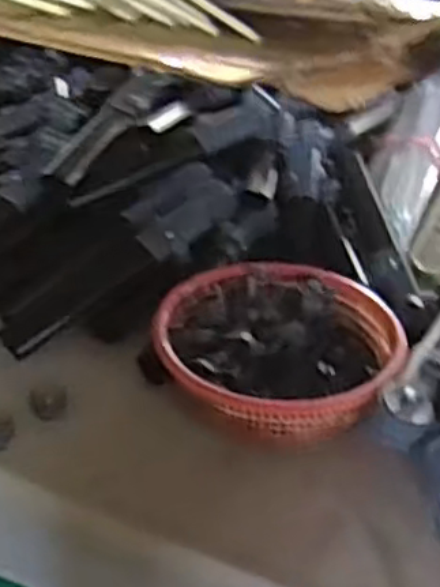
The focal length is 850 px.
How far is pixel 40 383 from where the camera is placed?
107.8cm

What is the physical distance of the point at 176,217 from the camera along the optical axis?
49.43 inches

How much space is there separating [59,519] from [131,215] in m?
0.50

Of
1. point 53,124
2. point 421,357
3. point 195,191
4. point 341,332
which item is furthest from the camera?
point 53,124

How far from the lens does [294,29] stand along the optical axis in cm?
218.6

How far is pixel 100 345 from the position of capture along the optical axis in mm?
1141

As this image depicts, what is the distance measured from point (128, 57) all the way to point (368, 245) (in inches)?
26.13

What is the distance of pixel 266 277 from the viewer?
1.15 meters

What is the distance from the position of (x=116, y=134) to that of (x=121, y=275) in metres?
0.25

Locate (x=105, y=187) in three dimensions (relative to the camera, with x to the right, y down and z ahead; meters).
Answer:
(-0.171, -0.159, 1.302)

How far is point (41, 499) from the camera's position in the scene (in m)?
0.93

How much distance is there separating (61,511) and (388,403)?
1.244ft

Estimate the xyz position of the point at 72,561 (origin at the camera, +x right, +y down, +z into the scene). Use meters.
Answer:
(-0.166, 0.302, 0.949)

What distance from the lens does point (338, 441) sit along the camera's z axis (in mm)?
972

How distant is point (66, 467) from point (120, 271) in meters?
0.34

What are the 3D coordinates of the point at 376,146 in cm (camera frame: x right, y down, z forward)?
(30.2, -28.3, 163.6)

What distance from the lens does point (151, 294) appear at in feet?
3.88

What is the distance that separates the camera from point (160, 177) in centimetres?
132.4

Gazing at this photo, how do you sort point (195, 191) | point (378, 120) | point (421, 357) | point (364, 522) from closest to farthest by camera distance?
point (364, 522) < point (421, 357) < point (195, 191) < point (378, 120)

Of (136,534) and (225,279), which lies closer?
(136,534)

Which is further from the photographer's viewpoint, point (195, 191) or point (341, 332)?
point (195, 191)

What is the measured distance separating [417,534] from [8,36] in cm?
145.5

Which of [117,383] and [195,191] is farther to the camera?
[195,191]
